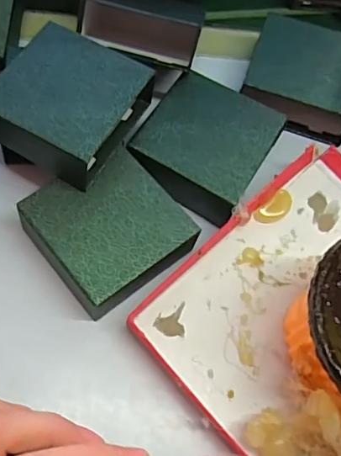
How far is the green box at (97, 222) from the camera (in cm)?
34.5
